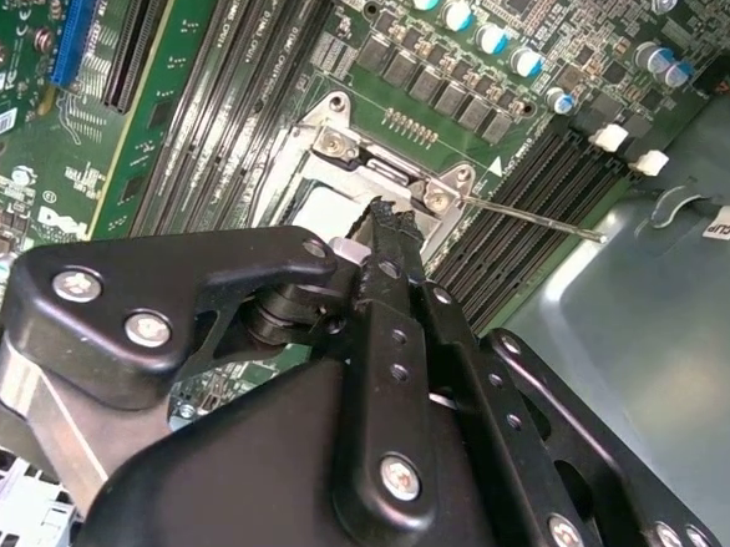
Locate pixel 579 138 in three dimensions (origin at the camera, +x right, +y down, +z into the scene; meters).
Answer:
(0.074, -0.046, 0.171)

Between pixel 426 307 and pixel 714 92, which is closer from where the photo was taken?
pixel 426 307

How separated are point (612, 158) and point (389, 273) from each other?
0.339 feet

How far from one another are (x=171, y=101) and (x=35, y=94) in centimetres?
4.1

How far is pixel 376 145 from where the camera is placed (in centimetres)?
18.0

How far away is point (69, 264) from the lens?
69 millimetres

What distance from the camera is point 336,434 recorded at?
72 mm

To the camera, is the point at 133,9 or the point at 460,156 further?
the point at 460,156

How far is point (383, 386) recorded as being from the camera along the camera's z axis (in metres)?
0.08

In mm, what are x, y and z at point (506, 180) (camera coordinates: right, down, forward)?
(55, -36, 193)

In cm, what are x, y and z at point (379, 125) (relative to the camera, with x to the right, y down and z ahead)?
(0.5, -5.4, 17.9)

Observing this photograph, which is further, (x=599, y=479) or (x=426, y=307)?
(x=426, y=307)

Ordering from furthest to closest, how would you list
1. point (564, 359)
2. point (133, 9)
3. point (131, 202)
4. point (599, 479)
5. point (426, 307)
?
point (564, 359)
point (131, 202)
point (133, 9)
point (426, 307)
point (599, 479)

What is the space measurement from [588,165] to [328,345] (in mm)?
135

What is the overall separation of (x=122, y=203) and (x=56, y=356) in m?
0.12

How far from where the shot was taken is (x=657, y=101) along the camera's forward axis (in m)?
0.18

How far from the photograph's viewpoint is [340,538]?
59 mm

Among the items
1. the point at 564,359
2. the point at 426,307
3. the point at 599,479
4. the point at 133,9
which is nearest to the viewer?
the point at 599,479

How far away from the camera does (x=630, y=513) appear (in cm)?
8.6

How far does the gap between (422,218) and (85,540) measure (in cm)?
15.9

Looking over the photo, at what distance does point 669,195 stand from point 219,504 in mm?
187

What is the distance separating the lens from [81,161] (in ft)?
0.60

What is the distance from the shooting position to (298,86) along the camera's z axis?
0.556 feet
